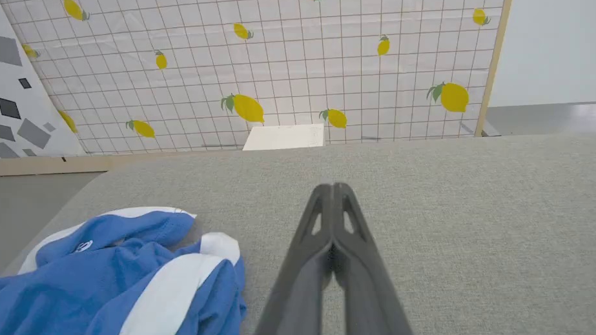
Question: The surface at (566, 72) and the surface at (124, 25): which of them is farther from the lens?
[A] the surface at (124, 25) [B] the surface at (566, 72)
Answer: B

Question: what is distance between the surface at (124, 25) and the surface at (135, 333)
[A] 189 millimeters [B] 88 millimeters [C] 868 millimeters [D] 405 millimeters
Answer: C

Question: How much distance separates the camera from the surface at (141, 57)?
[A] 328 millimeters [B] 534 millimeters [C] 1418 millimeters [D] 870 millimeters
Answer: D

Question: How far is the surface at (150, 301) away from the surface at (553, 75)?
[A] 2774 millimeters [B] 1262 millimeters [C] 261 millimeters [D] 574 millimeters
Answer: B

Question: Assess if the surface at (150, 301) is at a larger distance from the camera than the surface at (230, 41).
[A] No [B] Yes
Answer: A

